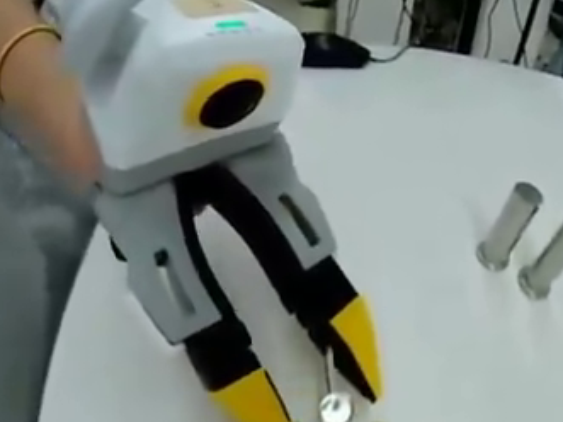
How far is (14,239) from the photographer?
8.88 inches

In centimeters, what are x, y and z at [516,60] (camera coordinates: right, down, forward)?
(120.1, -87.1, 151.9)

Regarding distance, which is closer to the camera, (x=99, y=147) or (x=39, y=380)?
(x=99, y=147)

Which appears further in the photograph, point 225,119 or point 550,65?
point 550,65

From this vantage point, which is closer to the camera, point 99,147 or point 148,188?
point 99,147

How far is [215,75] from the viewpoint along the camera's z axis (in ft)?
0.312

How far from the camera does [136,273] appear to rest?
0.395 feet

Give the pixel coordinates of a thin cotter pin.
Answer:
(329, 368)

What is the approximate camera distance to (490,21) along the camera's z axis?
58.78 inches

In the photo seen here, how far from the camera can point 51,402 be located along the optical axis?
171 millimetres

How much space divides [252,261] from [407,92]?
268 millimetres

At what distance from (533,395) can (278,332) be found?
6.17 inches

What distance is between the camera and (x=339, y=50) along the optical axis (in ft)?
1.346

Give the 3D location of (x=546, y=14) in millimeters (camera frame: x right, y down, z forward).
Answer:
(1376, -1176, 1371)

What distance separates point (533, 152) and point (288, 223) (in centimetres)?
29.5

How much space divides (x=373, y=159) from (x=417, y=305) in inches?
5.38

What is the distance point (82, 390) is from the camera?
177 mm

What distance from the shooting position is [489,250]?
0.207 meters
